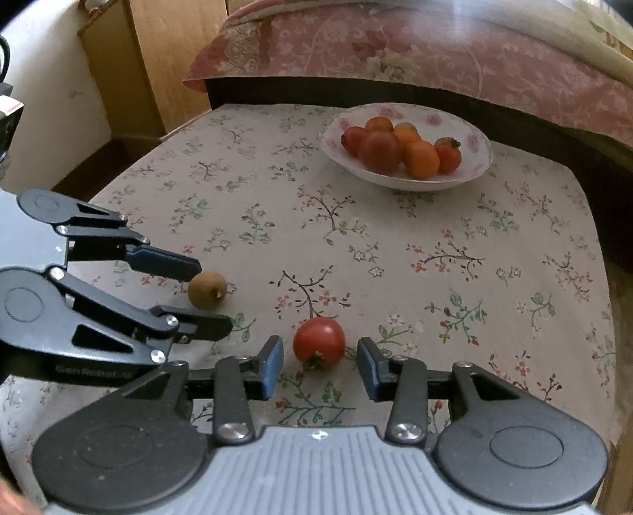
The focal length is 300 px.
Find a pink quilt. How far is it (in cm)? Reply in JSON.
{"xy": [396, 40], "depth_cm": 28.2}
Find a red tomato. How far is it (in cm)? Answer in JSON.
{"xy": [319, 340], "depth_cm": 13.5}
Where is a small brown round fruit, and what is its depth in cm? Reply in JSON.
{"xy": [207, 288], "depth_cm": 18.1}
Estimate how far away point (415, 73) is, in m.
0.296
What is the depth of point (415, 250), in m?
0.213
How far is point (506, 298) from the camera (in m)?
0.177
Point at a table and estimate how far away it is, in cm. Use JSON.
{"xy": [475, 258], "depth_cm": 20.2}
